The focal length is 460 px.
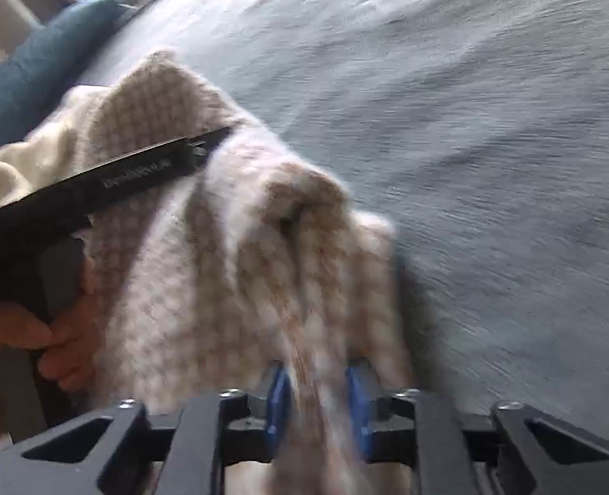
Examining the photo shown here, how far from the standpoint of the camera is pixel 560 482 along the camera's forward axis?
0.182ft

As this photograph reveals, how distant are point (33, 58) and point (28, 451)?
1.271 meters

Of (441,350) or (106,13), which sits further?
(106,13)

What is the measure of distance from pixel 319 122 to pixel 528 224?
17.8cm

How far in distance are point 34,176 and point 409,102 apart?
0.481m

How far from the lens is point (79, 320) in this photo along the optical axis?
22.0 cm

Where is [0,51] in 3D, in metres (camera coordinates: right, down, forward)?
(-1.206, -0.784, 1.455)

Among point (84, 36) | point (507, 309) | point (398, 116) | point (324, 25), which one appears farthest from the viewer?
point (84, 36)

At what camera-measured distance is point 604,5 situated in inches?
9.06

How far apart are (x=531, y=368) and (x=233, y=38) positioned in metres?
0.512

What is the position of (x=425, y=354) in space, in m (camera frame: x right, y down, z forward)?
(0.050, 0.044, 0.187)

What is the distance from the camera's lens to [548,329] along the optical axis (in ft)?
0.533

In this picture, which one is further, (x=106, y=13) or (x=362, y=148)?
(x=106, y=13)

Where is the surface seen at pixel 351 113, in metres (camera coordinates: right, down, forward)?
(0.031, -0.091, 0.310)

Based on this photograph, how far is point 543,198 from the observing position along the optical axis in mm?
193

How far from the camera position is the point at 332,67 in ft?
1.178

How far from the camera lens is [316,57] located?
383 millimetres

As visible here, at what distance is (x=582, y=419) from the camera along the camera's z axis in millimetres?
136

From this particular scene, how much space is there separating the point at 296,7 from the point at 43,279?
418 millimetres

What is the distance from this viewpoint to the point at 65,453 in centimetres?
7.0

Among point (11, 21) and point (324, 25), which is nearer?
point (324, 25)

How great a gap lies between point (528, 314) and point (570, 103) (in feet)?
0.398

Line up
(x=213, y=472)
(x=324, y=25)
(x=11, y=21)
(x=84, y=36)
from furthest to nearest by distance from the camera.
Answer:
(x=11, y=21)
(x=84, y=36)
(x=324, y=25)
(x=213, y=472)
